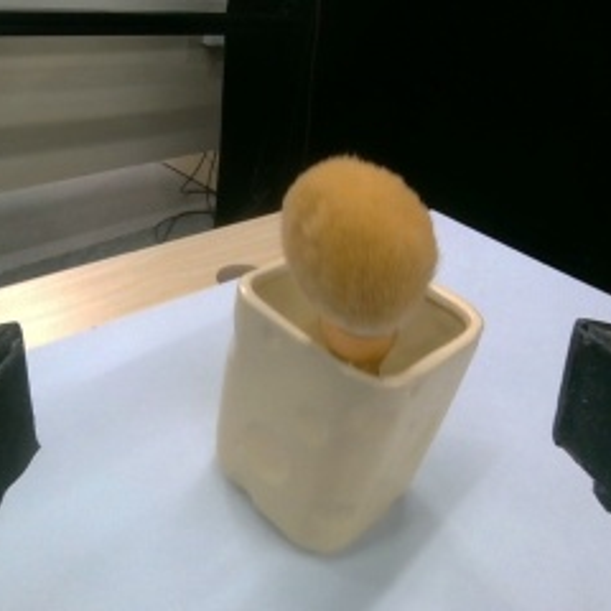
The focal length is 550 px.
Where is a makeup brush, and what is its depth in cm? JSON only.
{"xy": [357, 238], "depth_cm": 13.3}
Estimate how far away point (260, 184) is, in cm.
129.8
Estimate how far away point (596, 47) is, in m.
0.681
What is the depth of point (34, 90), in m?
1.352
